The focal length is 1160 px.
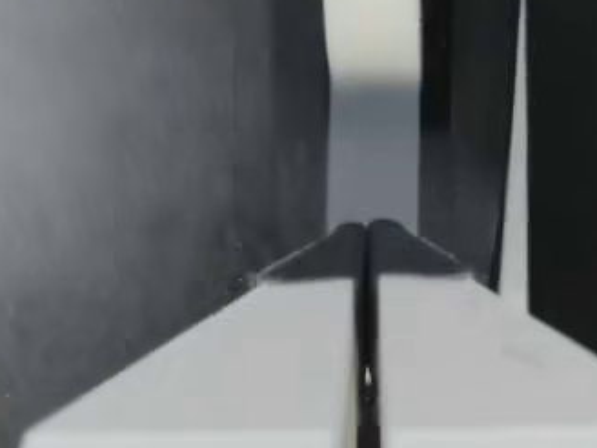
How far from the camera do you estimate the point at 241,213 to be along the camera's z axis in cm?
29.2

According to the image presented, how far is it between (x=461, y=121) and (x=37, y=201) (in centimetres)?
11.7

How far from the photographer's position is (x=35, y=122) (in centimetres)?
29.9

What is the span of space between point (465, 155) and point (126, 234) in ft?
0.319

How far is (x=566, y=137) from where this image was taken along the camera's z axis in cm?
28.2

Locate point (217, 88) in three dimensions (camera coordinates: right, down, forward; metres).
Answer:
(-0.020, -0.034, 0.293)

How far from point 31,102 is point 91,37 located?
0.023 meters

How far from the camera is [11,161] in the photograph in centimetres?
30.0

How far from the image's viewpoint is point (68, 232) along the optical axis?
0.298 meters

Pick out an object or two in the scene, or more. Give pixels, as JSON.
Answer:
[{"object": "tape strip", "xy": [375, 162]}]

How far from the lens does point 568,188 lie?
0.282m

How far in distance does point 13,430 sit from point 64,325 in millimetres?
31

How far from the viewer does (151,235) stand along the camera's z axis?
11.64 inches

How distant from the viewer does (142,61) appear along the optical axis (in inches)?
11.64

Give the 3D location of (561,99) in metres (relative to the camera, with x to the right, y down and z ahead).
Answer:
(0.064, -0.031, 0.282)
